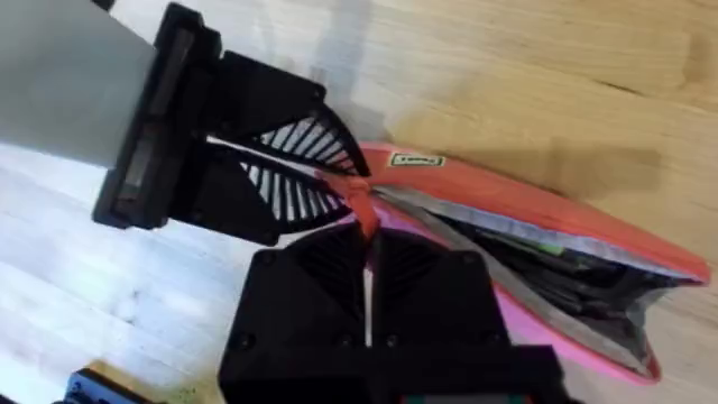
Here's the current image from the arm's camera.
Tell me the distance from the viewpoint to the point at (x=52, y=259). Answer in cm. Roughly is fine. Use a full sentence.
The depth of the point at (x=52, y=259) is 40 cm.
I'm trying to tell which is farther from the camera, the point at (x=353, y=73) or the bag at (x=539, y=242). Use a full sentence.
As for the point at (x=353, y=73) and the bag at (x=539, y=242), the farther away is the point at (x=353, y=73).
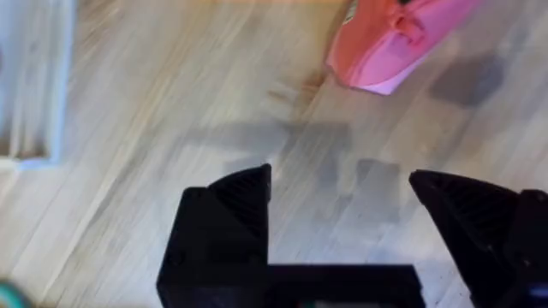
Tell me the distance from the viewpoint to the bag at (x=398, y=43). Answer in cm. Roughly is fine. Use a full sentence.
The depth of the bag at (x=398, y=43) is 25 cm.
